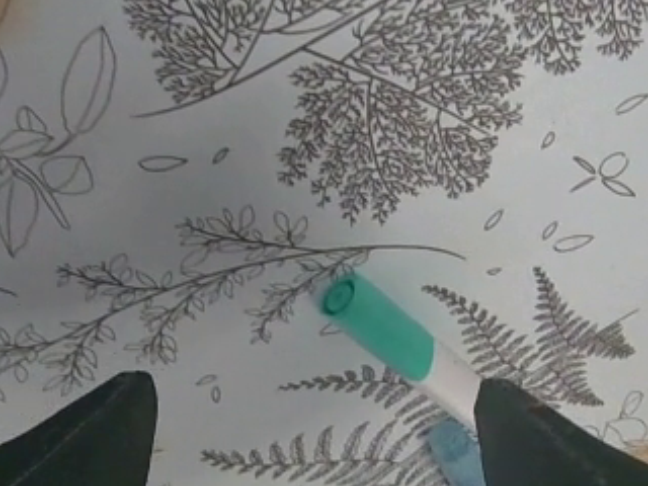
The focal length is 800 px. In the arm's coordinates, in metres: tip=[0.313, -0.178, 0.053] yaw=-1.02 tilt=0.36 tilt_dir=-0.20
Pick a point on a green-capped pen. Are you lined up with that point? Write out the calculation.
Green-capped pen: pixel (395, 341)
Going straight down, the gripper lands at: (275, 284)
Offset right in the picture ≈ 0.026 m
Offset up in the picture ≈ -0.015 m
Picture right, in the arm's axes = (cos(yaw), sin(yaw)) = (cos(-1.02), sin(-1.02)) = (0.523, -0.852)
Picture up, in the arm's axes = (-sin(yaw), cos(yaw)) = (0.852, 0.523)
Move = offset right · picture right + offset up · picture up = 0.026 · (0.523, -0.852) + (-0.015) · (0.852, 0.523) = (0.001, -0.030) m
Goal = tip + move = (0.313, -0.178) + (0.001, -0.030) = (0.314, -0.208) m
Distance to move = √(0.001² + (-0.030)²) = 0.030 m
Lined up (within 0.02 m)? 0.030 ≥ 0.02, so no
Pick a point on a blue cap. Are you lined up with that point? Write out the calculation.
Blue cap: pixel (458, 484)
Going straight down, the gripper lands at: (275, 284)
Offset right in the picture ≈ 0.052 m
Offset up in the picture ≈ -0.081 m
Picture right, in the arm's axes = (cos(yaw), sin(yaw)) = (cos(-1.02), sin(-1.02)) = (0.523, -0.852)
Picture up, in the arm's axes = (-sin(yaw), cos(yaw)) = (0.852, 0.523)
Move = offset right · picture right + offset up · picture up = 0.052 · (0.523, -0.852) + (-0.081) · (0.852, 0.523) = (-0.042, -0.087) m
Goal = tip + move = (0.313, -0.178) + (-0.042, -0.087) = (0.271, -0.265) m
Distance to move = √((-0.042)² + (-0.087)²) = 0.097 m
Lined up (within 0.02 m)? 0.097 ≥ 0.02, so no
